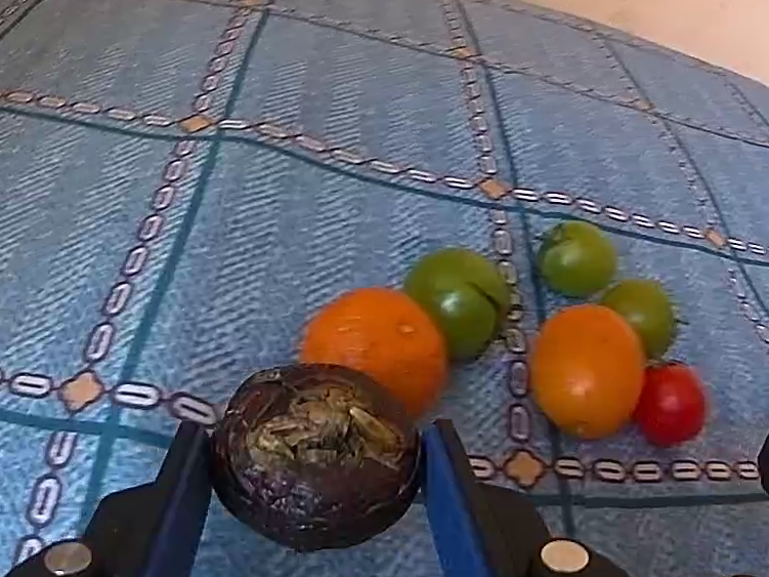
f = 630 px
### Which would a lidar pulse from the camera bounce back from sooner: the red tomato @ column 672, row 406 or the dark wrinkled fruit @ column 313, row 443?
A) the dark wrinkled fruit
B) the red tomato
A

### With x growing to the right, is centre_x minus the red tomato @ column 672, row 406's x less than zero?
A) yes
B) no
A

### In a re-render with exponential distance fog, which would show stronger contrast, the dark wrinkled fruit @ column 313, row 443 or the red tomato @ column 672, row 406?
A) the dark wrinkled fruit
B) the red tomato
A

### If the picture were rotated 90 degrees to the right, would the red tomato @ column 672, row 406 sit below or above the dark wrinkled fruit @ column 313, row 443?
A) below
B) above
A

